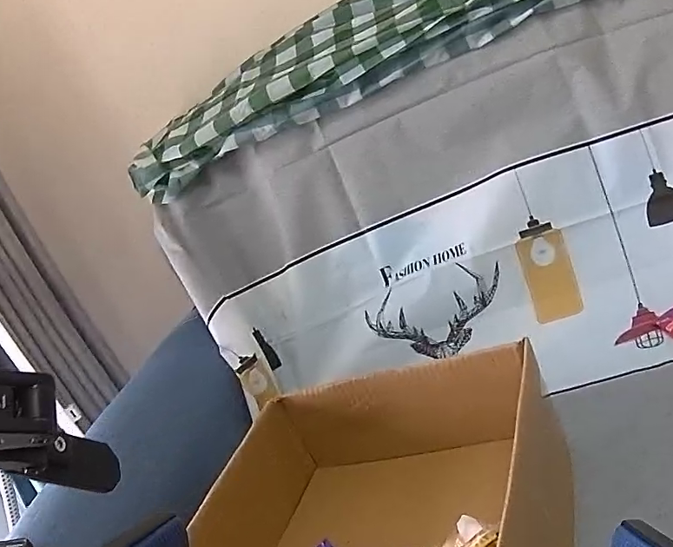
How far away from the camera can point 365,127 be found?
2.716ft

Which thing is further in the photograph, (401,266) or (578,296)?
(401,266)

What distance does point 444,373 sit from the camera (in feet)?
1.90

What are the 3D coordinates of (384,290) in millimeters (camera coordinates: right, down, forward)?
(62, 22, 843)

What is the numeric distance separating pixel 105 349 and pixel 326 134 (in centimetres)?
73.3

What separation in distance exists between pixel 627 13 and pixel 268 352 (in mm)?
654

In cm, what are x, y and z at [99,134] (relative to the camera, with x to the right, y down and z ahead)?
(-43.2, -26.3, 111.8)

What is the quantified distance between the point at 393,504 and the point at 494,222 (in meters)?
0.37

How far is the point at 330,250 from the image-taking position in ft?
2.85

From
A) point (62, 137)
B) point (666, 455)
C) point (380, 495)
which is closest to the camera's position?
point (666, 455)

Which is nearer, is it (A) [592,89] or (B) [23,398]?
(B) [23,398]

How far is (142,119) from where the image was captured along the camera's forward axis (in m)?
1.09

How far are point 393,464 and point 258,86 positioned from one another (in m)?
0.52

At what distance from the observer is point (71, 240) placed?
1224mm

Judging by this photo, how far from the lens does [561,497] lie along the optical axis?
0.47 meters

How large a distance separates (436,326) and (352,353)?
119 millimetres

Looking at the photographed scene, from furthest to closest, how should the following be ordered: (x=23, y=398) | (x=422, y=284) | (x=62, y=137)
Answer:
(x=62, y=137) > (x=422, y=284) > (x=23, y=398)

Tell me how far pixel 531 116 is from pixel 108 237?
0.81 meters

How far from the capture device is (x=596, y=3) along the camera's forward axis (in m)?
0.70

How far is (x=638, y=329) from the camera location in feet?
2.20

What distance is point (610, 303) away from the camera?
2.361 ft

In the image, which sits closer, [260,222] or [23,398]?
[23,398]

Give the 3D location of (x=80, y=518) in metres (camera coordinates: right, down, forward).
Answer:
(-0.259, 0.232, 0.575)
